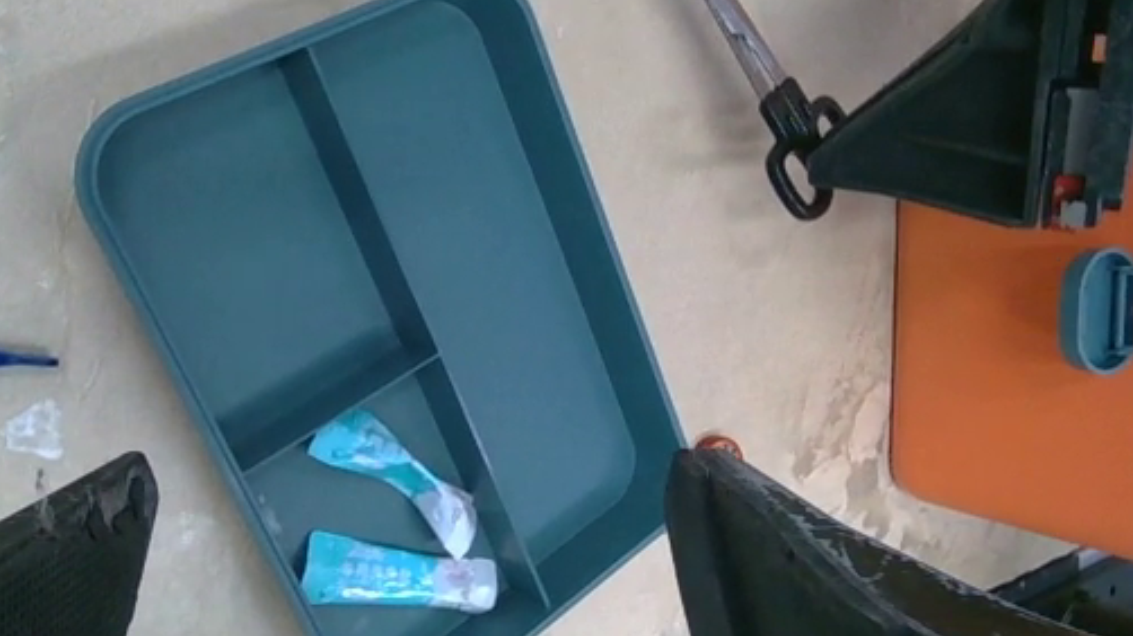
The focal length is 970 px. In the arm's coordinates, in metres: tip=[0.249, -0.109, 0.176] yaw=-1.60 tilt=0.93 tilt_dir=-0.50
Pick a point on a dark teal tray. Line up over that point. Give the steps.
Dark teal tray: at (341, 201)
Going straight down, the gripper lands at: (181, 382)
Offset right in the picture ~ 0.057 m
Offset up in the picture ~ 0.054 m
Picture right, in the arm's axes = (cos(yaw), sin(yaw)) = (cos(-1.60), sin(-1.60)) = (-0.029, -1.000)
Picture up, in the arm's axes = (-sin(yaw), cos(yaw)) = (1.000, -0.029)
Move = offset right * picture right + offset up * picture up = 0.057 * (-0.029, -1.000) + 0.054 * (1.000, -0.029) = (0.052, -0.059) m
Target = tip + move = (0.249, -0.109) + (0.052, -0.059) = (0.301, -0.168) m
Distance to move = sqrt(0.052**2 + (-0.059)**2) = 0.079 m
Lined up before the move (within 0.02 m)? 0.079 >= 0.02, so no
